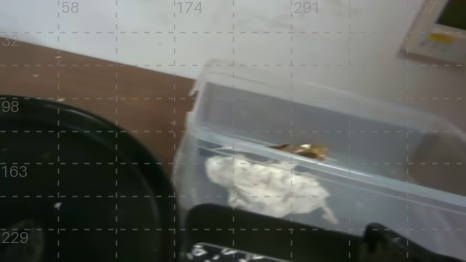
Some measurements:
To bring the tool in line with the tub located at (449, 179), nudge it right.
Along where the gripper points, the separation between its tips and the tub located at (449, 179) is 26.6 cm.
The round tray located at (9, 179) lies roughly 28.8 cm from the fingertips.
